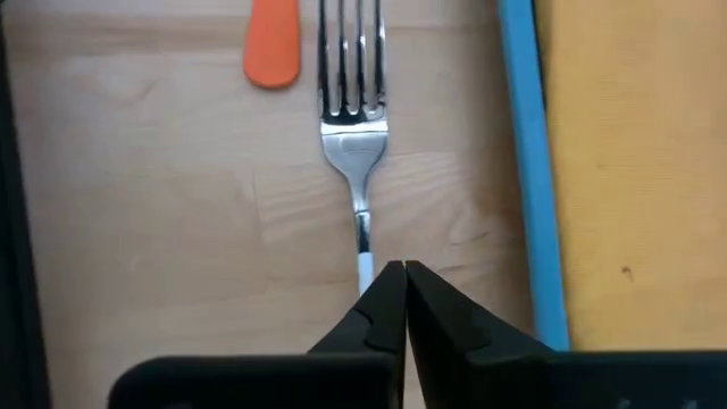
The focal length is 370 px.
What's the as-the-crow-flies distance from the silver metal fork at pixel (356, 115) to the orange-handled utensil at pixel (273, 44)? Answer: 4.3 centimetres
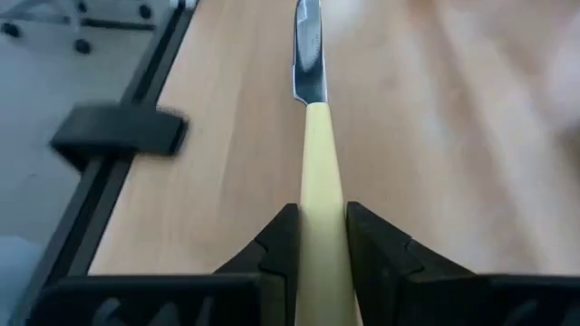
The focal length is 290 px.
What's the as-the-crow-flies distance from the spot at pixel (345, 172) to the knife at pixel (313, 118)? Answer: 2.9 centimetres
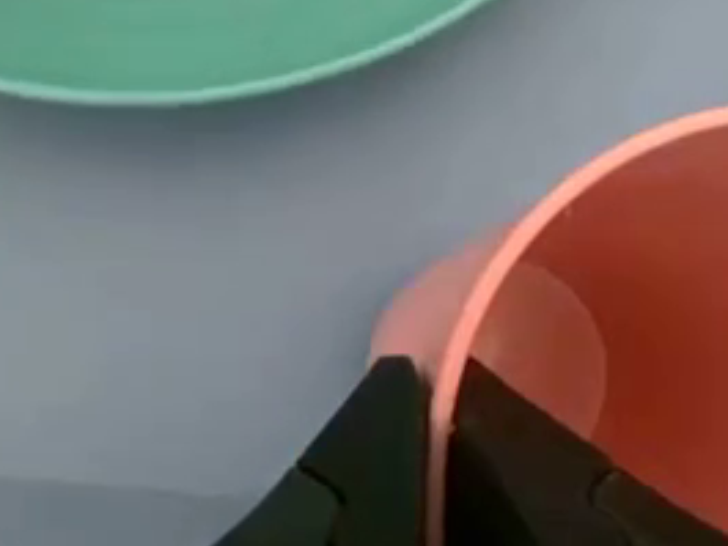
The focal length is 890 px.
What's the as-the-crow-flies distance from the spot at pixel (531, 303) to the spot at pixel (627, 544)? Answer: 11.9 centimetres
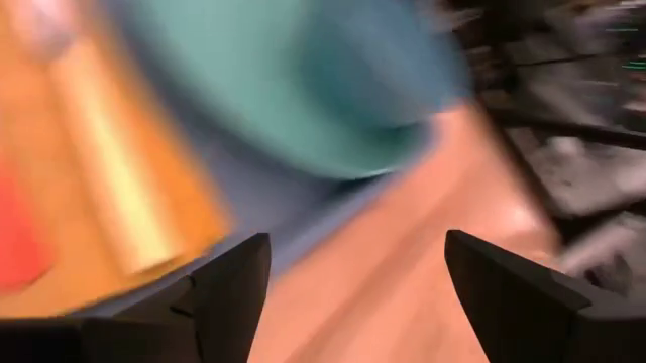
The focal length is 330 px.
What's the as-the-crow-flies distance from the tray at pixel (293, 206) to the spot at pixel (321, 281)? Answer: 4.8 centimetres
